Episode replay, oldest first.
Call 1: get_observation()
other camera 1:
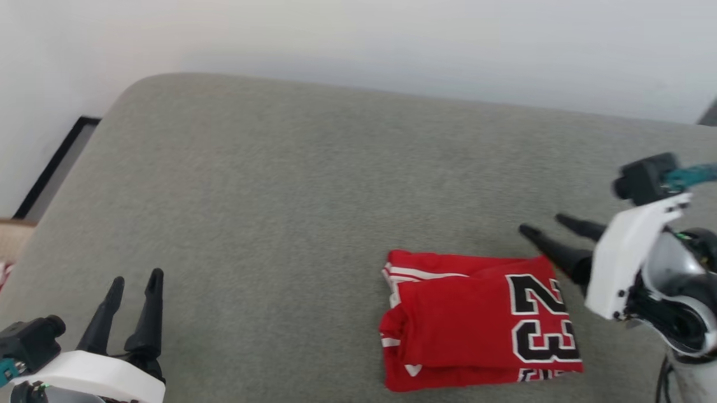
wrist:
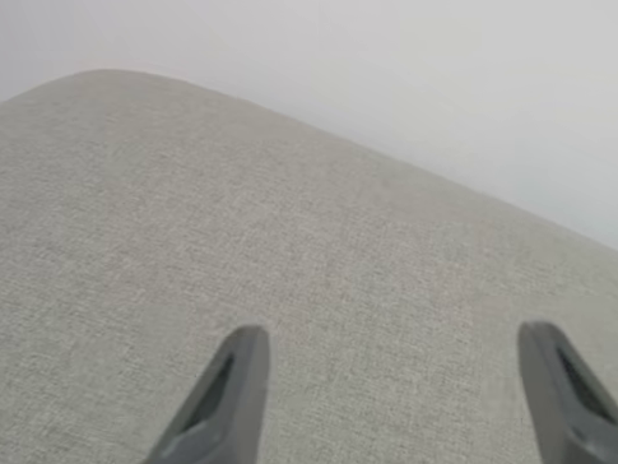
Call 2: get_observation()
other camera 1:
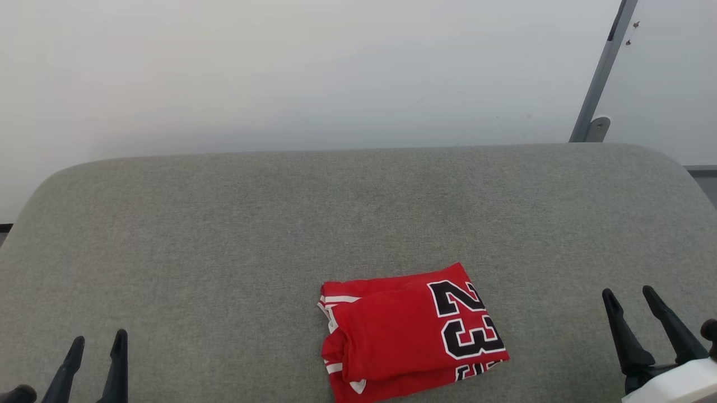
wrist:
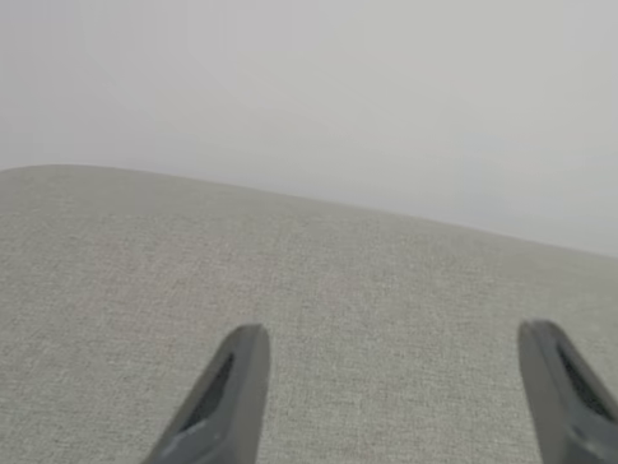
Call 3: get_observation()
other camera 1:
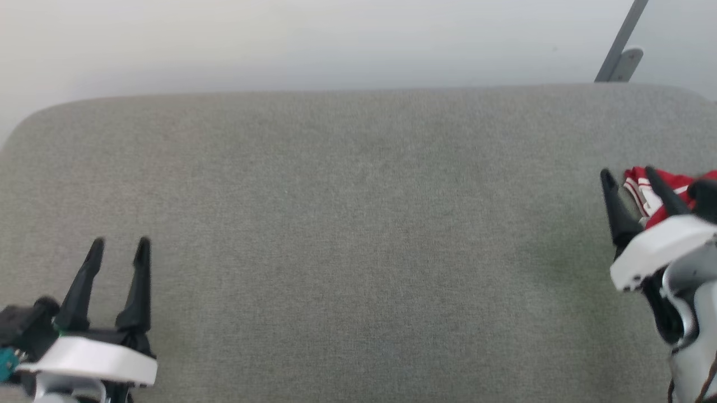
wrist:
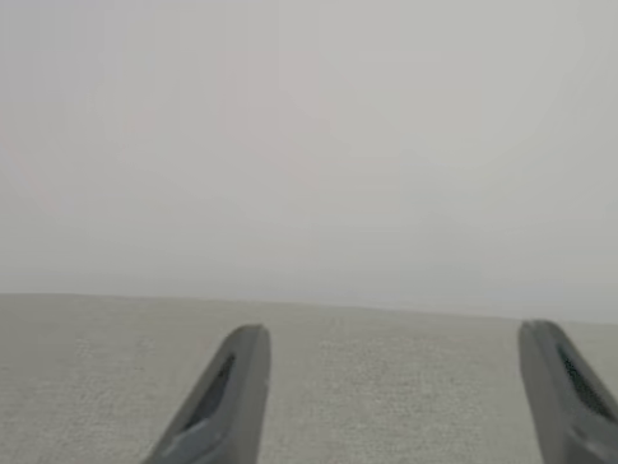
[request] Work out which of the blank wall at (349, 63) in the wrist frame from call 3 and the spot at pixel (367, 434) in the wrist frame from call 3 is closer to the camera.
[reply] spot at pixel (367, 434) in the wrist frame from call 3
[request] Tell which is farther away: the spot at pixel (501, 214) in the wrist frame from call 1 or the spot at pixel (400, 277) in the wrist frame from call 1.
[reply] spot at pixel (501, 214) in the wrist frame from call 1
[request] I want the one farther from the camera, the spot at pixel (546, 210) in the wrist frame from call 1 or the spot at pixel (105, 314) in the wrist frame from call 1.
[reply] spot at pixel (546, 210) in the wrist frame from call 1
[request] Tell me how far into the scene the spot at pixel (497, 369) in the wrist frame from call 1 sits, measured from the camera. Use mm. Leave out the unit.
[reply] 322
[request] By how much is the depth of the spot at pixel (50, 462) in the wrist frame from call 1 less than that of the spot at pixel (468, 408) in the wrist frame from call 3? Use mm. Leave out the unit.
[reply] 110
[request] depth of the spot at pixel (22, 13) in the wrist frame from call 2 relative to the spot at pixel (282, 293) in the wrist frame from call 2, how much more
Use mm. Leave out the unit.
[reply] 266
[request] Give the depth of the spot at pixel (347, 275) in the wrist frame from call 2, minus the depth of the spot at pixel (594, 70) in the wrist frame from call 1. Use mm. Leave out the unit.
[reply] -177
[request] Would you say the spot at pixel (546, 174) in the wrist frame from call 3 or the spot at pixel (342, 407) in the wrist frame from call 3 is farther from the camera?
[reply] spot at pixel (546, 174) in the wrist frame from call 3
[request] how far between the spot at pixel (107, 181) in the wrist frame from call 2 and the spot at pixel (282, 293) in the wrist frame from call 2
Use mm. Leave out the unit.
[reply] 223
